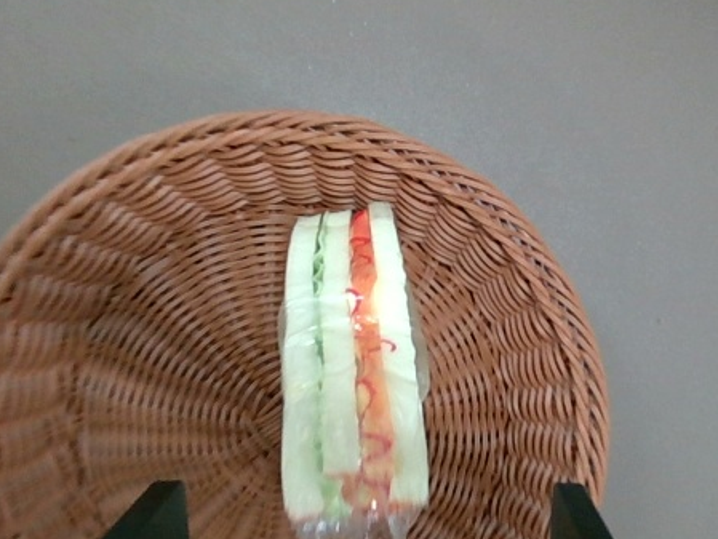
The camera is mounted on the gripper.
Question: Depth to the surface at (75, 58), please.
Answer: ~32.7 cm.

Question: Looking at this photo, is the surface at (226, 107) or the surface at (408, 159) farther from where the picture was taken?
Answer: The surface at (226, 107).

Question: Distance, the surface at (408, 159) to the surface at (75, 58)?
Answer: ~18.0 cm.

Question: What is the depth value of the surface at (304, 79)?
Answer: ~32.8 cm.

